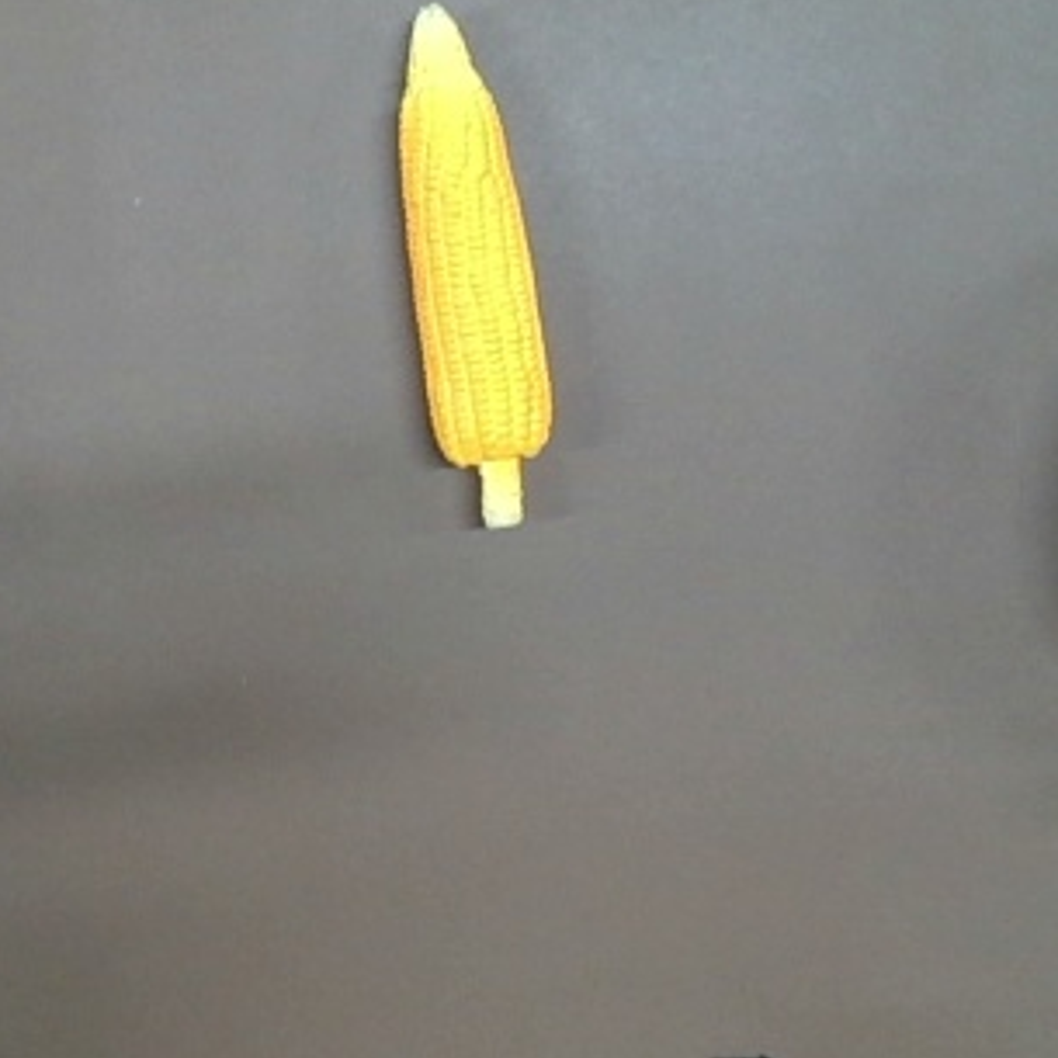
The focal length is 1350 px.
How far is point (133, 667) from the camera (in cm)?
60.7
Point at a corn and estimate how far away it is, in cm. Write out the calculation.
Pixel: (480, 327)
Opposite edges: (432, 7), (509, 525)
Apparent size = √((509 - 432)² + (525 - 7)²) = 524 px
True size ≈ 20.9 cm
Distance from the camera = focal length × true size / apparent size = 1350 × 20.9 / 524 = 53.8 cm
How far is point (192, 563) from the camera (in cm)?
59.6
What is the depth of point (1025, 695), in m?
0.611
